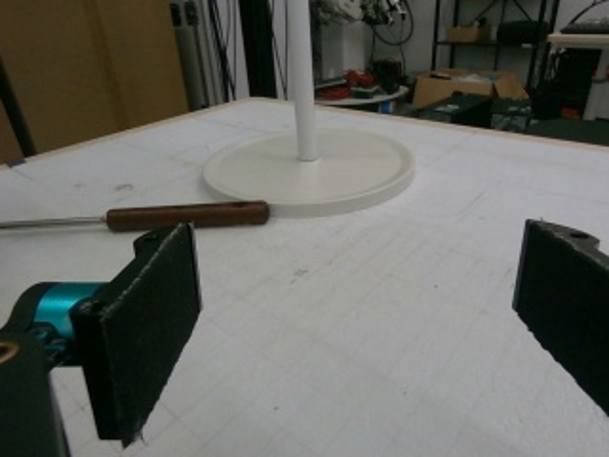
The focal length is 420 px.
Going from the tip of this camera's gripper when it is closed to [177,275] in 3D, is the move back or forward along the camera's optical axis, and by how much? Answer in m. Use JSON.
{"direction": "back", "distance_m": 0.025}

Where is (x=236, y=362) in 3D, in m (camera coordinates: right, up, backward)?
(-0.033, -0.065, -0.202)

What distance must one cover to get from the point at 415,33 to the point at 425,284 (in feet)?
10.949

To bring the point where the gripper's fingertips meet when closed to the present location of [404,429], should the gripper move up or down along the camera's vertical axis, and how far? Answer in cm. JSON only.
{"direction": "down", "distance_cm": 7.4}

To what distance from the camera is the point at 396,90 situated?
2.863 metres

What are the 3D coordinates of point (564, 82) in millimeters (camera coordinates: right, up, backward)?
(1434, 804, -2234)

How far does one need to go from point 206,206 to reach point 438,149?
0.881ft

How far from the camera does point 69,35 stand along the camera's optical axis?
158.5cm

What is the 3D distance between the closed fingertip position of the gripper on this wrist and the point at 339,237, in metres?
0.188

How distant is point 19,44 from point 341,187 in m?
1.656

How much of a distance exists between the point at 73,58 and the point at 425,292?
1818mm

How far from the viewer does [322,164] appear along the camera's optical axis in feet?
1.314

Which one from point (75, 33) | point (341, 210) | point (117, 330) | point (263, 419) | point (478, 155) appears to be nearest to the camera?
point (117, 330)

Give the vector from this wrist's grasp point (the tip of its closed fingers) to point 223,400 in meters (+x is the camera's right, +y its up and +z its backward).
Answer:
(-0.047, -0.070, -0.071)

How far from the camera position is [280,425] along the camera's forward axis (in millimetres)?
171

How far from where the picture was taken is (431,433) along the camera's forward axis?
0.534 feet

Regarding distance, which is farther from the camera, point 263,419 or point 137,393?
point 263,419

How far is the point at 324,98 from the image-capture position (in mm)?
2792

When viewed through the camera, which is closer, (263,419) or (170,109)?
(263,419)

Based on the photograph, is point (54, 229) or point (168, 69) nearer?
point (54, 229)

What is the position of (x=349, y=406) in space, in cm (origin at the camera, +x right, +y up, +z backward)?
(1.9, -7.6, -17.6)

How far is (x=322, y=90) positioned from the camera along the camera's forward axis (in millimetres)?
2826

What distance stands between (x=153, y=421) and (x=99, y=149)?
43.7 cm

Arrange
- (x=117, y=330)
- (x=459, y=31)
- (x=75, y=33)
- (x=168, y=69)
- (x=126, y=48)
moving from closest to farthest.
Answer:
(x=117, y=330)
(x=75, y=33)
(x=126, y=48)
(x=168, y=69)
(x=459, y=31)

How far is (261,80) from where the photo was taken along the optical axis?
137.1cm

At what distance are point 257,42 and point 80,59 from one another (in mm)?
806

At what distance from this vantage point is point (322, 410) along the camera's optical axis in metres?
0.175
